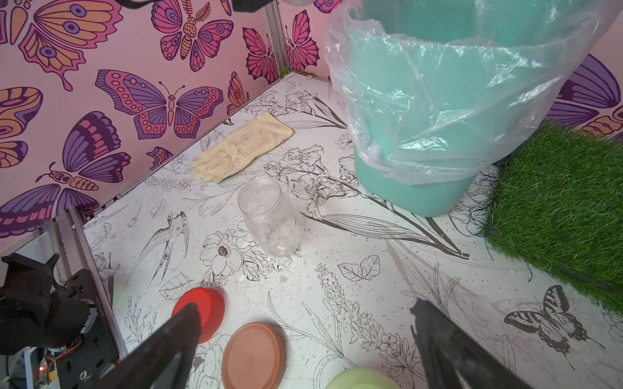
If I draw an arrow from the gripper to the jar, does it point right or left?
left
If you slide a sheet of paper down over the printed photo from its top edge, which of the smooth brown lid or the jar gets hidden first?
the jar
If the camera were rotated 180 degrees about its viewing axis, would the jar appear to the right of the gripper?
yes
